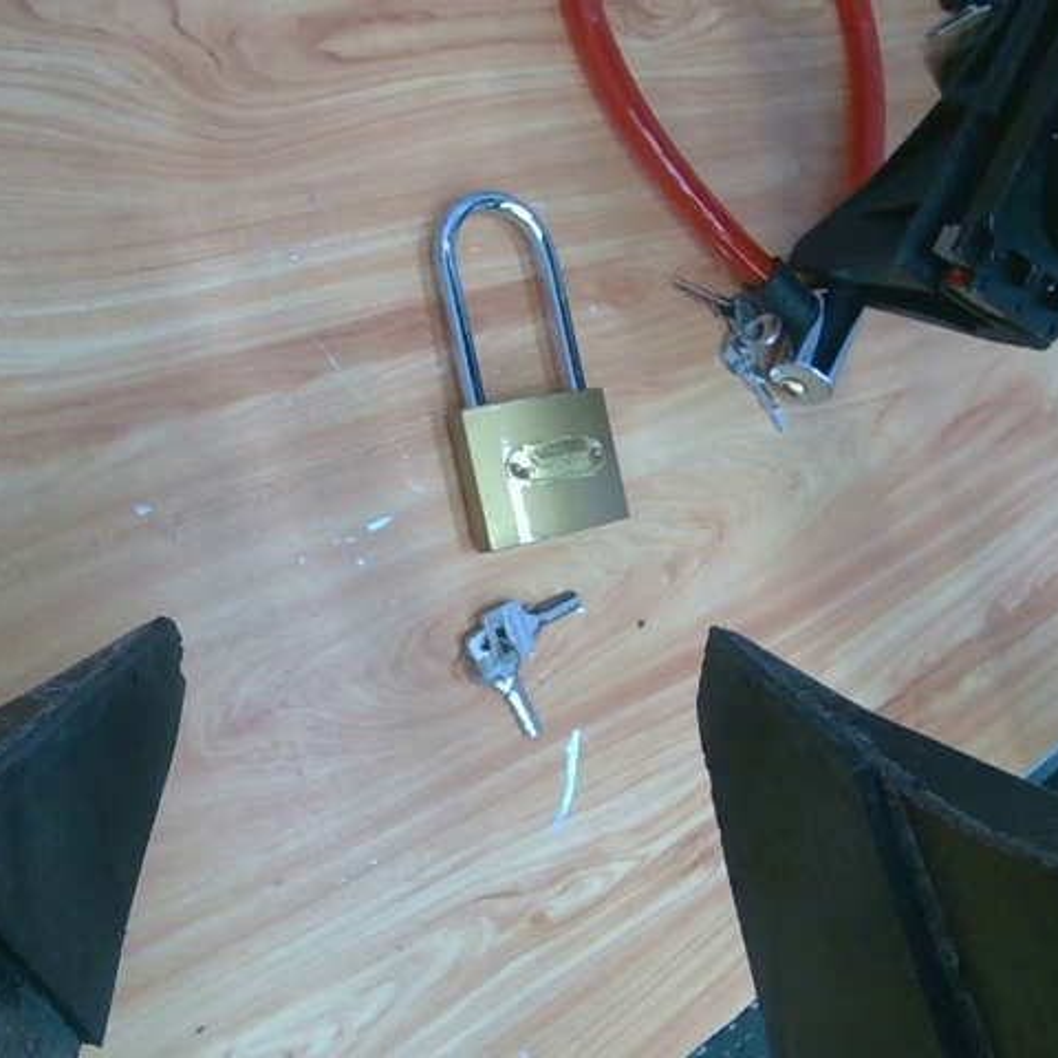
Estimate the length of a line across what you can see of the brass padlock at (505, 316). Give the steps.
Real span ≈ 11.8 cm
Edges: (480, 192), (552, 537)
Span in the image = sqrt((552 - 480)^2 + (537 - 192)^2) = 352 px
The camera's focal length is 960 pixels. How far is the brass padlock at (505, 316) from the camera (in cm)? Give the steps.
Distance = focal length * real span / span in the image = 960 * 11.8 / 352 = 32.2 cm
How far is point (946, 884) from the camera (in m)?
0.077
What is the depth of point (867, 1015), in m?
0.090
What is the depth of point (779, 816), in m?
0.114
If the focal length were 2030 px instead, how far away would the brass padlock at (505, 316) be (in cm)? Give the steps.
Distance = focal length * real span / span in the image = 2030 * 11.8 / 352 = 68.1 cm
